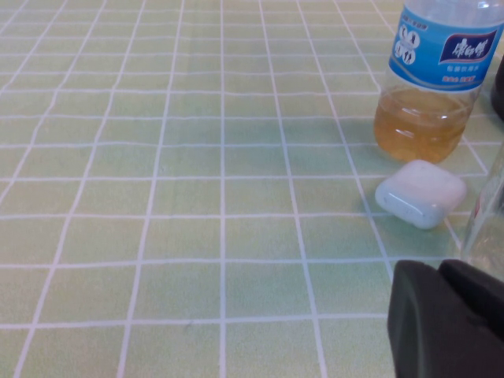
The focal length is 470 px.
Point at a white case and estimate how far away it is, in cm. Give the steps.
Location: (420, 193)
Endpoints: (389, 177), (452, 209)
Apparent size = sqrt((452 - 389)^2 + (209 - 177)^2) = 71 px
Physical size: about 4.3 cm
Distance = focal length * physical size / apparent size = 470 * 4.3 / 71 = 28.5 cm
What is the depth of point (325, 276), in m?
0.27
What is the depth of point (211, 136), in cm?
37.6
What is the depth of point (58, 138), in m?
0.37
